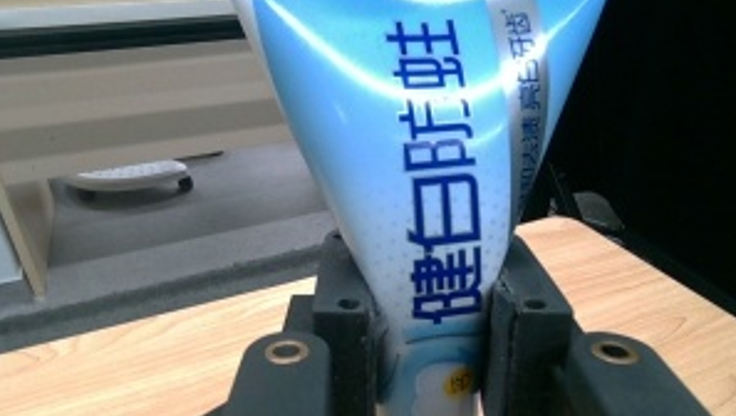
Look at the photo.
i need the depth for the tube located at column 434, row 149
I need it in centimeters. 8
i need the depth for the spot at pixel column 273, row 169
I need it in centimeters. 219
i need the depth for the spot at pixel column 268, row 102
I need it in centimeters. 152
